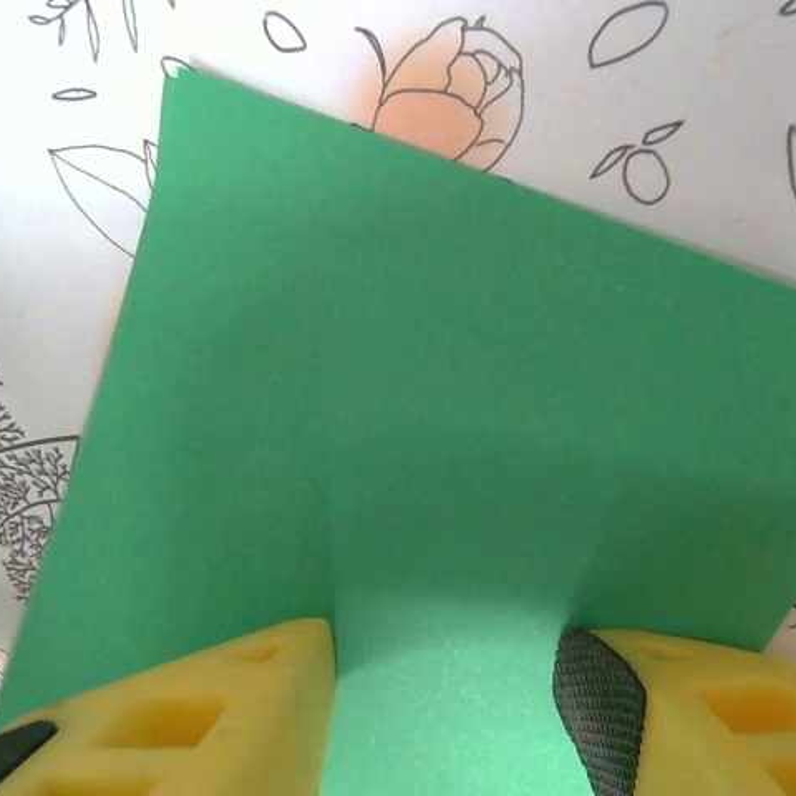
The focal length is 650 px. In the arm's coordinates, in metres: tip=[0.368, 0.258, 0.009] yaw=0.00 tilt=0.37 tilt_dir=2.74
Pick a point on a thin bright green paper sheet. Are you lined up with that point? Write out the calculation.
Thin bright green paper sheet: at (418, 402)
Going straight down, the gripper lands at: (467, 644)
Offset right in the image ≈ -0.005 m
Offset up in the image ≈ 0.037 m
Image right, in the arm's axes = (cos(yaw), sin(yaw)) = (cos(0.00), sin(0.00)) = (1.000, 0.000)
Image up, in the arm's axes = (-sin(yaw), cos(yaw)) = (0.000, 1.000)
Move = offset right * image right + offset up * image up = -0.005 * (1.000, 0.000) + 0.037 * (0.000, 1.000) = (-0.005, 0.037) m
New position = tip + move = (0.368, 0.258) + (-0.005, 0.037) = (0.363, 0.295) m
Distance to move = sqrt((-0.005)^2 + 0.037^2) = 0.037 m
Lined up (within 0.02 m)? 0.037 >= 0.02, so no
